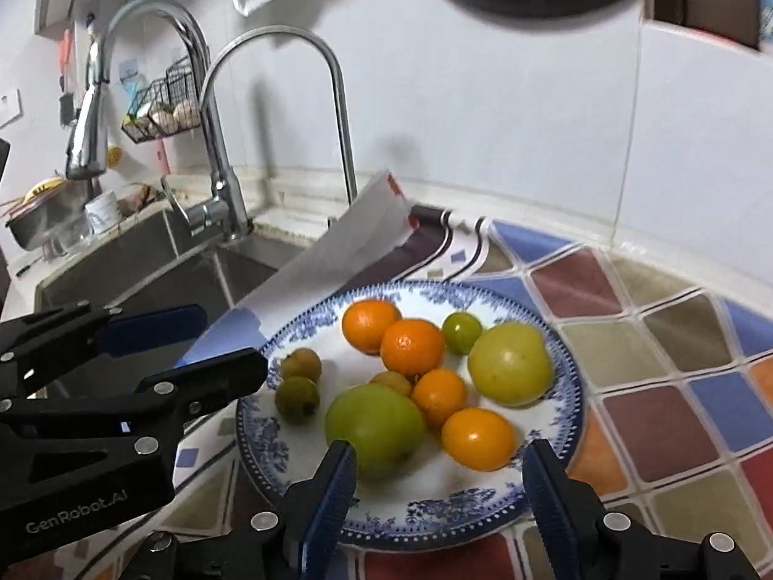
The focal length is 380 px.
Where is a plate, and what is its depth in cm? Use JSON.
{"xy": [435, 503], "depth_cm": 17.6}
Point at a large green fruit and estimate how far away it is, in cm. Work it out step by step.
Position in the image: (511, 367)
Edges: (496, 325), (522, 404)
Size in the image = √((522 - 496)² + (404 - 325)²) = 83 px
Actual size ≈ 4.8 cm
Distance from the camera = focal length · actual size / size in the image = 380 · 4.8 / 83 = 22.0 cm
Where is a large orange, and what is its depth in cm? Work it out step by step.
Position in the image: (411, 347)
Edges: (382, 339), (443, 356)
Size in the image = √((443 - 382)² + (356 - 339)²) = 63 px
Actual size ≈ 3.8 cm
Distance from the camera = focal length · actual size / size in the image = 380 · 3.8 / 63 = 22.9 cm
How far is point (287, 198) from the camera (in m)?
0.518
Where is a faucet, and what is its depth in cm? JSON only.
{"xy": [226, 183], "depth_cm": 44.6}
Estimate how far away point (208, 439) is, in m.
0.214
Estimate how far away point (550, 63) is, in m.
0.242
